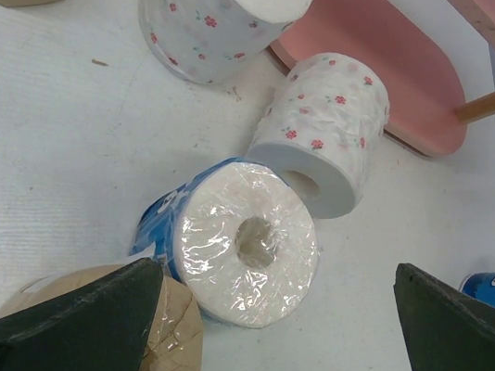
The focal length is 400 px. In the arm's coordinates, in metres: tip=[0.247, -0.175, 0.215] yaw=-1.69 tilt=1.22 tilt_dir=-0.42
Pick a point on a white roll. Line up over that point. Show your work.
White roll: at (320, 126)
Where the gripper would land: (173, 284)
Offset right in the picture ~ 0.115 m
Offset up in the picture ~ 0.132 m
Picture right, in the arm's axes = (cos(yaw), sin(yaw)) = (cos(-1.69), sin(-1.69)) = (-0.119, -0.993)
Picture up, in the arm's axes = (-sin(yaw), cos(yaw)) = (0.993, -0.119)
Move = offset right * picture right + offset up * picture up = 0.115 * (-0.119, -0.993) + 0.132 * (0.993, -0.119) = (0.117, -0.130) m
Target = tip + move = (0.247, -0.175) + (0.117, -0.130) = (0.364, -0.305) m
Distance to move = sqrt(0.117**2 + (-0.130)**2) = 0.175 m
Lined up already (within 0.02 m)? 0.175 >= 0.02, so no
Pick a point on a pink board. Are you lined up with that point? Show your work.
Pink board: at (359, 28)
Where the gripper would land: (173, 284)
Offset right in the picture ~ 0.242 m
Offset up in the picture ~ 0.329 m
Picture right, in the arm's axes = (cos(yaw), sin(yaw)) = (cos(-1.69), sin(-1.69)) = (-0.119, -0.993)
Picture up, in the arm's axes = (-sin(yaw), cos(yaw)) = (0.993, -0.119)
Move = offset right * picture right + offset up * picture up = 0.242 * (-0.119, -0.993) + 0.329 * (0.993, -0.119) = (0.298, -0.279) m
Target = tip + move = (0.247, -0.175) + (0.298, -0.279) = (0.545, -0.454) m
Distance to move = sqrt(0.298**2 + (-0.279)**2) = 0.408 m
Lined up (within 0.02 m)? 0.408 >= 0.02, so no
